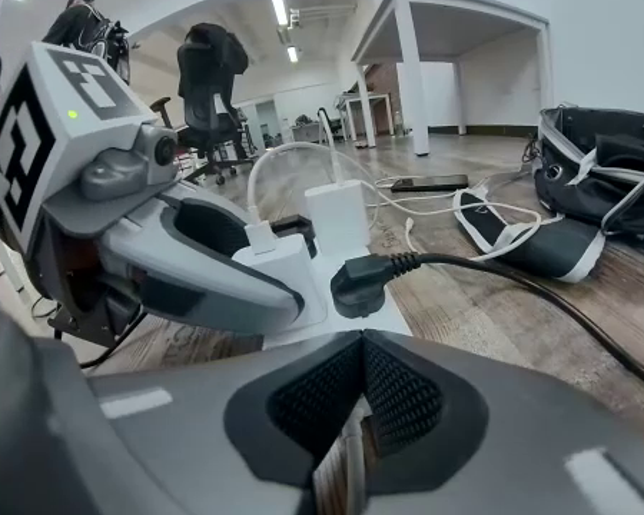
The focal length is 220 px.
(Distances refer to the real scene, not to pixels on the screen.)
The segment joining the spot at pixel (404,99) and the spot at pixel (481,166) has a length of 257 cm.
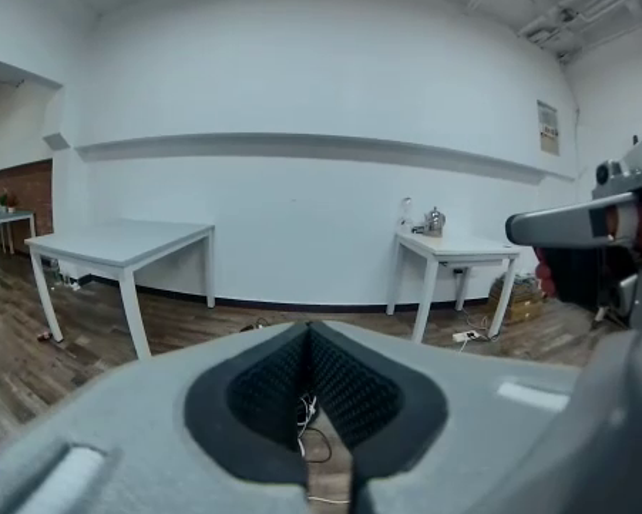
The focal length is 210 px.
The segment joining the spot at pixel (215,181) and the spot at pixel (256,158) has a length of 40 cm.
